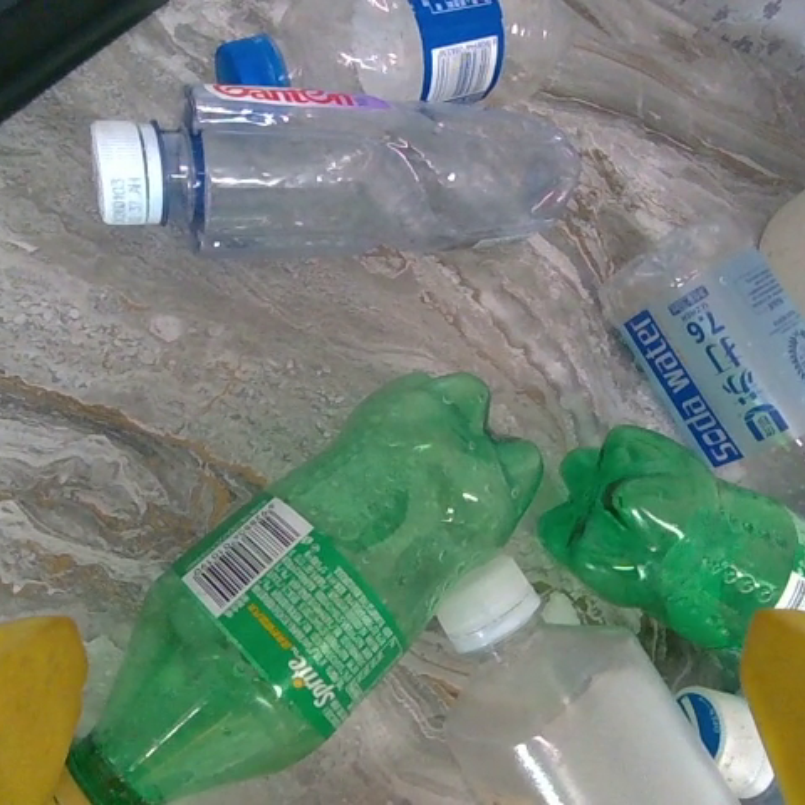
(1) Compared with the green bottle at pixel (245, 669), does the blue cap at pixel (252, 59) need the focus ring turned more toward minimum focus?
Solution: No.
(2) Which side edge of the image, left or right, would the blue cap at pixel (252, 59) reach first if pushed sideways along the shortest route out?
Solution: Left.
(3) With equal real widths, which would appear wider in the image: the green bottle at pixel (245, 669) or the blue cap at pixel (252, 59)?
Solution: The green bottle.
